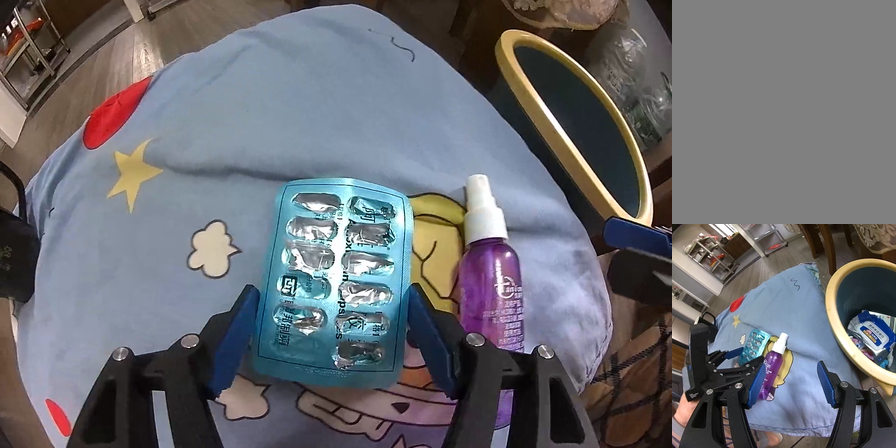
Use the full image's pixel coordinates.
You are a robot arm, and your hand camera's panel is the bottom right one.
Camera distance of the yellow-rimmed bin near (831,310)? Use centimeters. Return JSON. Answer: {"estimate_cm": 14.3}
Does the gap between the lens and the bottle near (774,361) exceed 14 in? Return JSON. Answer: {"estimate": false}
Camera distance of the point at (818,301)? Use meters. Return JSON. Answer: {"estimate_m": 0.195}
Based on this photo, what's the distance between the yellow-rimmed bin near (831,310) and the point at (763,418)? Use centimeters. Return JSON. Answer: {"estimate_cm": 23.0}
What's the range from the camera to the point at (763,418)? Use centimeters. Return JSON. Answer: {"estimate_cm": 15.8}
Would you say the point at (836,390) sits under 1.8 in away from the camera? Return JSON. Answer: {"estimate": false}
